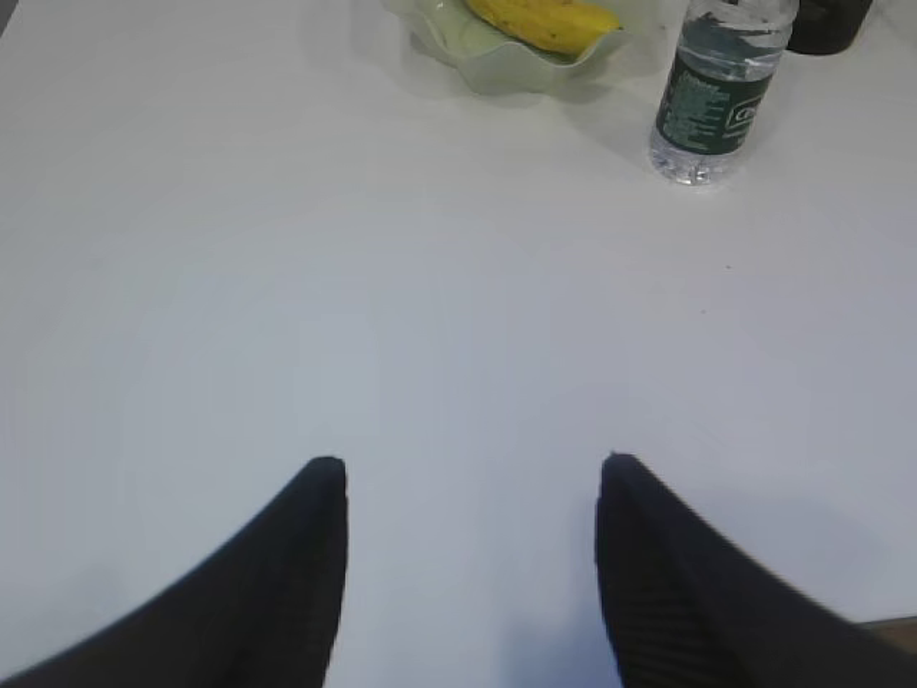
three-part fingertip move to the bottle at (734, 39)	right 0.147 m, up 0.077 m, forward 0.324 m
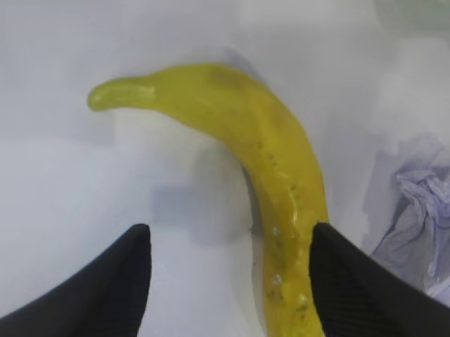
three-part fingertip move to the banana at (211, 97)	left 0.009 m, up 0.043 m, forward 0.049 m
